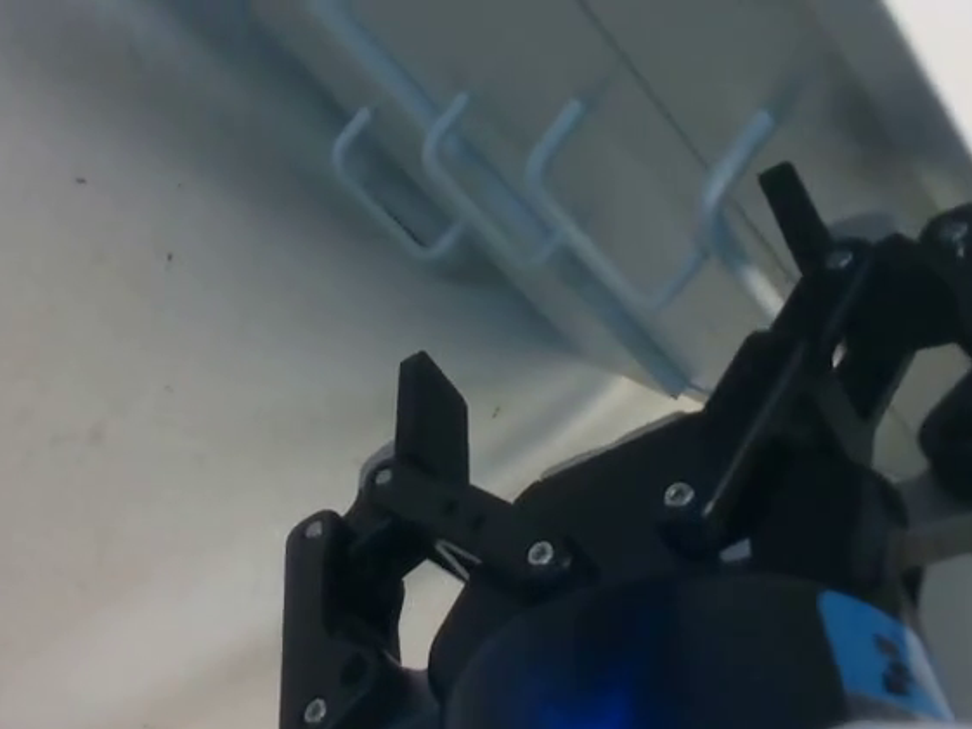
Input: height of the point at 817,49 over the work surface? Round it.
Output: Its height is 32 centimetres.
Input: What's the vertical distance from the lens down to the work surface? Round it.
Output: The camera is at 48 centimetres.
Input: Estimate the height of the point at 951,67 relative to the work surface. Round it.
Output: It's 35 centimetres up.
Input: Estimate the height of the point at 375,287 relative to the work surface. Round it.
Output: It's 0 centimetres up.
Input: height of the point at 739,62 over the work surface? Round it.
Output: Its height is 29 centimetres.
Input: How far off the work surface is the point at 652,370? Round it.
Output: Its height is 9 centimetres.
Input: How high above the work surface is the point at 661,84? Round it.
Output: Its height is 26 centimetres.
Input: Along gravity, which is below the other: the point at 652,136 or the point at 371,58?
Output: The point at 371,58 is lower.
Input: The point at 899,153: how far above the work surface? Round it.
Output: Its height is 33 centimetres.
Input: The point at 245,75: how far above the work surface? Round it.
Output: Its height is 0 centimetres.
